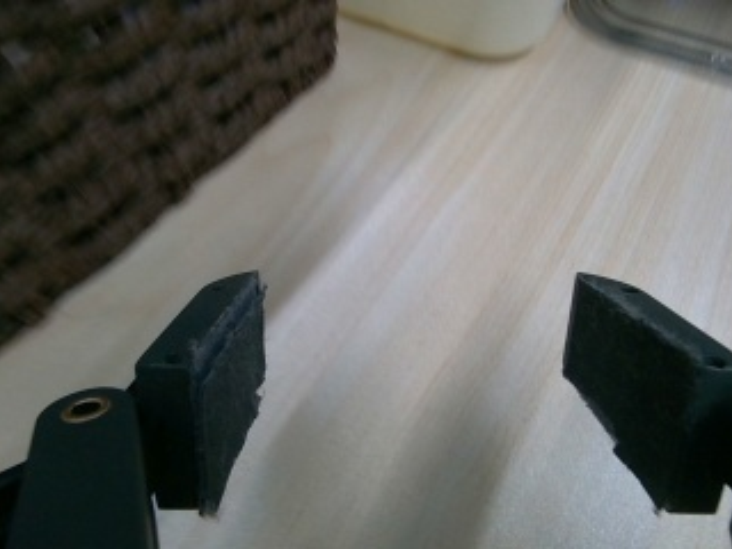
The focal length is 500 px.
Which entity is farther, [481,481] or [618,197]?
[618,197]

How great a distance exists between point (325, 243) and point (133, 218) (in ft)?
0.18

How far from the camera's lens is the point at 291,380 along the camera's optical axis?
0.13 metres

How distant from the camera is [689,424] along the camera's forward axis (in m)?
0.07

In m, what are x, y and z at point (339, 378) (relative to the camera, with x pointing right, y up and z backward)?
(-0.007, -0.027, -0.128)

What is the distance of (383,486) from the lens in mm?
115

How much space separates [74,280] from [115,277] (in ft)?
0.03

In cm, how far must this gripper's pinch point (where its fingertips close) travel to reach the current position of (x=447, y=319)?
2.7

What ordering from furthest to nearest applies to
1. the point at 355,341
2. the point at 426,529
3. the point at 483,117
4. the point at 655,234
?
the point at 483,117 → the point at 655,234 → the point at 355,341 → the point at 426,529

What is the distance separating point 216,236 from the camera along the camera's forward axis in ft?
0.49

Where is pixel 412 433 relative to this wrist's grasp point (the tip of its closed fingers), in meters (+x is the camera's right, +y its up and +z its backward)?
(0.000, -0.031, -0.008)

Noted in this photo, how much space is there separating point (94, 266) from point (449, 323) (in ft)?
0.33

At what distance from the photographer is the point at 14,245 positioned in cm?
11.6

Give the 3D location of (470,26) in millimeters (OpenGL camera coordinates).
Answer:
(40, 94, -188)

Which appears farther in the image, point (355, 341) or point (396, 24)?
point (396, 24)

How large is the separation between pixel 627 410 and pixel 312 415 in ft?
0.24

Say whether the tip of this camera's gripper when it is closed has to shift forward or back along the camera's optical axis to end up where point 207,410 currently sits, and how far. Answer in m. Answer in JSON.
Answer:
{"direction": "back", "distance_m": 0.046}

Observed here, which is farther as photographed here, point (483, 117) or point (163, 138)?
point (483, 117)

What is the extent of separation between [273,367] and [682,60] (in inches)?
8.11

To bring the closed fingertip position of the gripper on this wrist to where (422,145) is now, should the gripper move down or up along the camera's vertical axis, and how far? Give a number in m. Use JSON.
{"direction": "up", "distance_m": 0.053}

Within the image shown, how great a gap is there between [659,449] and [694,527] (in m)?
0.05

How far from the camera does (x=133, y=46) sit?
118 millimetres

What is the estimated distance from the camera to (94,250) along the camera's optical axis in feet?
0.44

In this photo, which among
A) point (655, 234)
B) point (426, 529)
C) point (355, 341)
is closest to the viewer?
point (426, 529)

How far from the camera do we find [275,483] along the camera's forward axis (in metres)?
0.12

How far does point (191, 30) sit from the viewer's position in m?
0.13

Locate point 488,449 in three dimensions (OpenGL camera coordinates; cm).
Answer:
(3.0, -4.2, -12.0)
